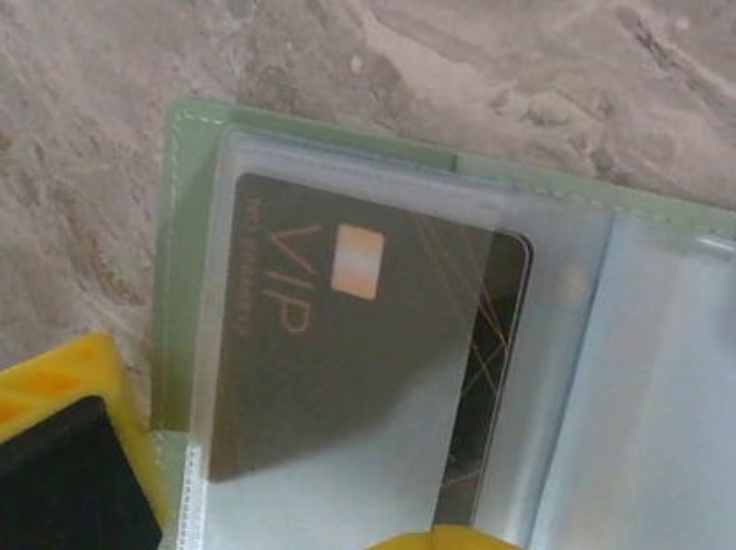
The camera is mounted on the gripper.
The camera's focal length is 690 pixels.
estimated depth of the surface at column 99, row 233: 0.161 metres
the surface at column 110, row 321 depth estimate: 0.163 metres
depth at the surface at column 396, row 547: 0.083 metres
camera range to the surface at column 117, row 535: 0.123 metres
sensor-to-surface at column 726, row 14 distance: 0.090 metres
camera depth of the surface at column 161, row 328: 0.154 metres
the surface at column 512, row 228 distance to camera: 0.108 metres
